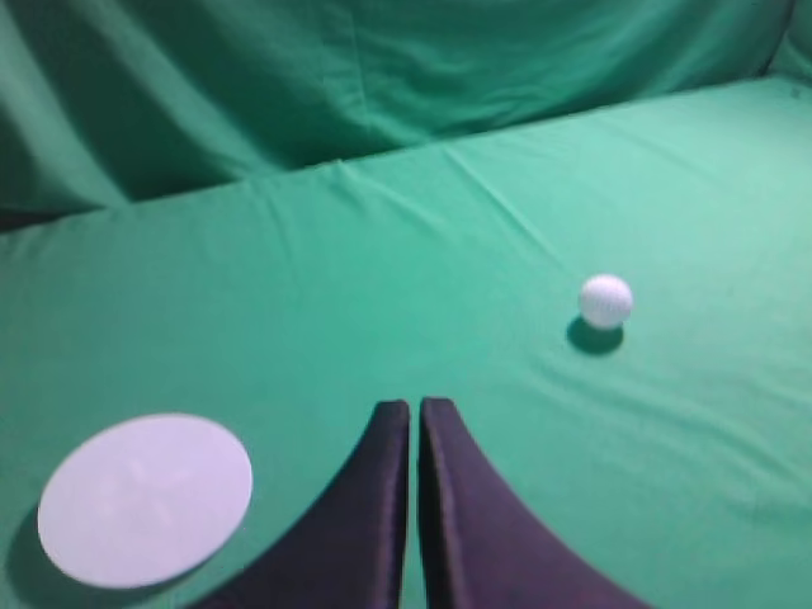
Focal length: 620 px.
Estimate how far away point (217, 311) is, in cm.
52.9
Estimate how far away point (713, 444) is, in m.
0.39
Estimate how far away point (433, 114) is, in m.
0.80
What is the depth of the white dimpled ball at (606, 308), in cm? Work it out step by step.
Actual size: about 4.0 cm
Endpoints: (606, 275), (606, 329)
Apparent size = 329 - 275 = 54 px
Distance = focal length * actual size / apparent size = 620 * 4.0 / 54 = 45.9 cm
